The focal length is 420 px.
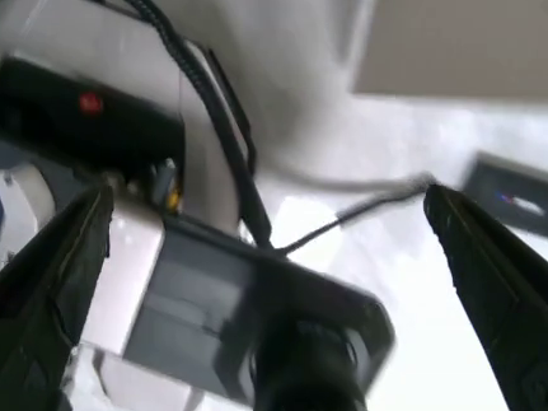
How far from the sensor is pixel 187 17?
0.741 m

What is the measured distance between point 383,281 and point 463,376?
29.8 centimetres

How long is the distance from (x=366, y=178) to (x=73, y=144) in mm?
536

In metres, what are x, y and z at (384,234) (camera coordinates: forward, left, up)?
(0.856, -0.220, -0.058)

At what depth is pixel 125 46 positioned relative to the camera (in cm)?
51.2

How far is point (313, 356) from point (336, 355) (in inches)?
0.90

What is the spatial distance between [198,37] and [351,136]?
33.7cm

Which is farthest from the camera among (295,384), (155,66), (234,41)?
(234,41)

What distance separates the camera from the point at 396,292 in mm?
896

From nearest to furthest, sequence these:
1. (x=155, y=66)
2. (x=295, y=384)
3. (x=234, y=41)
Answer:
1. (x=295, y=384)
2. (x=155, y=66)
3. (x=234, y=41)

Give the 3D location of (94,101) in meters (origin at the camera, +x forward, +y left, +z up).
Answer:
(0.535, 0.239, 0.139)

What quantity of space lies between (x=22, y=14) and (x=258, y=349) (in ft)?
1.626

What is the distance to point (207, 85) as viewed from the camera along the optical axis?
51.3 centimetres

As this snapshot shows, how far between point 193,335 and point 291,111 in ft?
1.691

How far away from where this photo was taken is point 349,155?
81.9 centimetres

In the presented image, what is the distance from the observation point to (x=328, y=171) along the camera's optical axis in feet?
2.723

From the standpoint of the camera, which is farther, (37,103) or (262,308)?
(37,103)

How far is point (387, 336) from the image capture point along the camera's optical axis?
384 mm

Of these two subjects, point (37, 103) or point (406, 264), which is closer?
point (37, 103)

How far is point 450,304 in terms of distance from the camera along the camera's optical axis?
0.897 metres

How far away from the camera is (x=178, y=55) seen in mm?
503

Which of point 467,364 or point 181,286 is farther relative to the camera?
point 467,364

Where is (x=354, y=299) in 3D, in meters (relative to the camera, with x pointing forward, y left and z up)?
(0.380, -0.071, -0.084)
